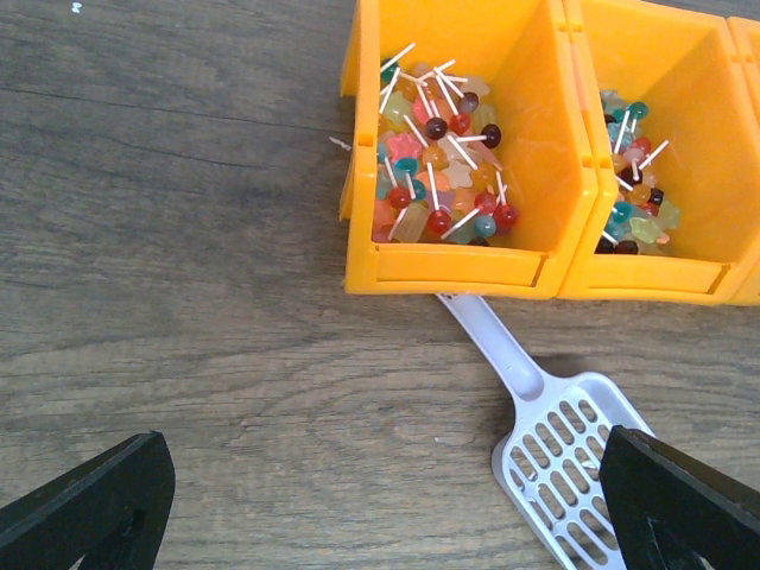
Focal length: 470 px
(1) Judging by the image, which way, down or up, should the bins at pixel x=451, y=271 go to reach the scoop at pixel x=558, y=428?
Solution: down
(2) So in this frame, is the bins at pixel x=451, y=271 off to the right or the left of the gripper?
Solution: right
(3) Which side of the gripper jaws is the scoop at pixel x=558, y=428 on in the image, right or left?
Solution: right
